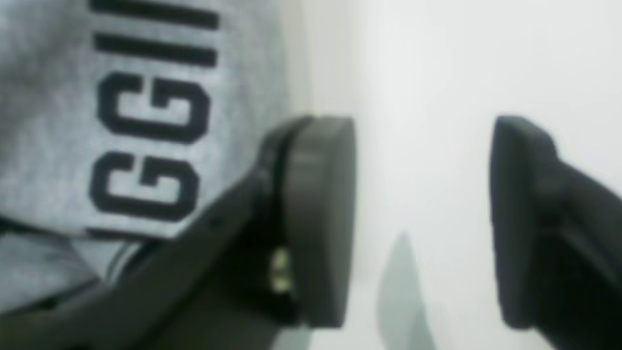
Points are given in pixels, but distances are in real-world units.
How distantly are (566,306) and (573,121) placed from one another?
0.11m

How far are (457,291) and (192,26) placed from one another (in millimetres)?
144

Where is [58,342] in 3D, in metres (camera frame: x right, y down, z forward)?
(-0.029, 0.020, 0.066)

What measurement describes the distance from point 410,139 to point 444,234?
3.9 centimetres

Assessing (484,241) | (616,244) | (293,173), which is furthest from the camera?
(484,241)

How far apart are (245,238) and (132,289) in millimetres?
19

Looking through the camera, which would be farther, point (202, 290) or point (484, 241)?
point (484, 241)

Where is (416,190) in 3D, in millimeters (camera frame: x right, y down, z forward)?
(41, 6, 190)

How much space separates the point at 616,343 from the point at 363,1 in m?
0.17

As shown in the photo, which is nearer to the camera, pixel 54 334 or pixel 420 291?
pixel 54 334

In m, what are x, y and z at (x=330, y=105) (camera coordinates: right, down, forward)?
(0.009, -0.028, 0.208)

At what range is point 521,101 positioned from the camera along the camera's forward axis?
0.17 m

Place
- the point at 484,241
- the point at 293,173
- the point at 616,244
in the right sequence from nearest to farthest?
the point at 616,244 → the point at 293,173 → the point at 484,241

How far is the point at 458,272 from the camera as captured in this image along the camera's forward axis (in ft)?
0.60

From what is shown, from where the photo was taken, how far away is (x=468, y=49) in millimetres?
181

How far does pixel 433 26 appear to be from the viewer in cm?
18.7

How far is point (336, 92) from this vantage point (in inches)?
8.13

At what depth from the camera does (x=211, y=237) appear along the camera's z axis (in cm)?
8.5

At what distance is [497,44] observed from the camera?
17.6 centimetres

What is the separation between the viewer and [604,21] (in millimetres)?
158

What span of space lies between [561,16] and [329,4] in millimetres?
92

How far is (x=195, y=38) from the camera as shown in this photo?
208 millimetres
